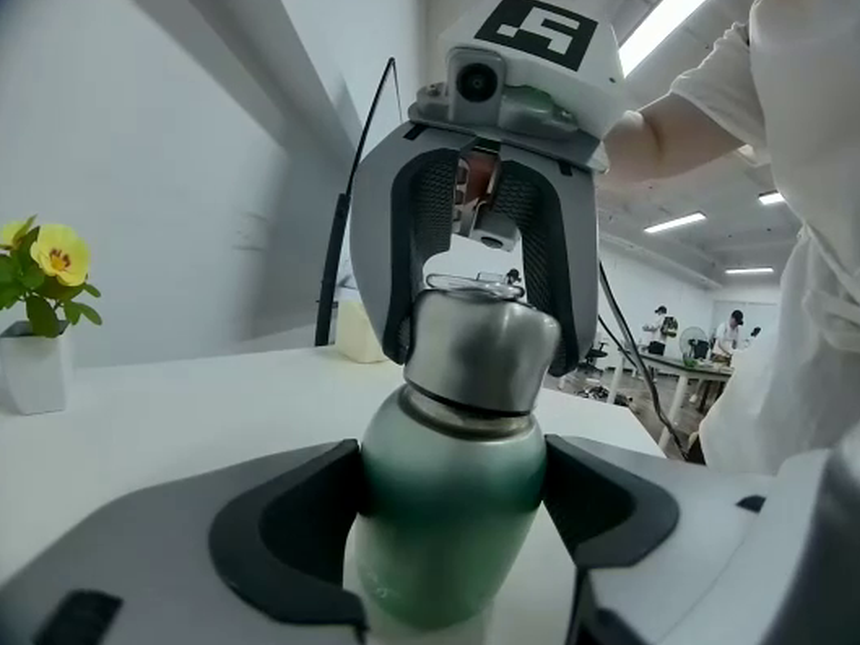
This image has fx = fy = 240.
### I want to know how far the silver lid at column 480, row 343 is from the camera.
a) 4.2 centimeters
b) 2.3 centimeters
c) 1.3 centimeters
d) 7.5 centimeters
d

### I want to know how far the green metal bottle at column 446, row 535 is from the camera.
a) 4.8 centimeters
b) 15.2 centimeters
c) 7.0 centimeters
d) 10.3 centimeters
c

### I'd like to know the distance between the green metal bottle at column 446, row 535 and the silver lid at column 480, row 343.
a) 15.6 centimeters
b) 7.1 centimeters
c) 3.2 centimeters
b

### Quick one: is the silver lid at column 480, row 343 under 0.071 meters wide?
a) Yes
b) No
a

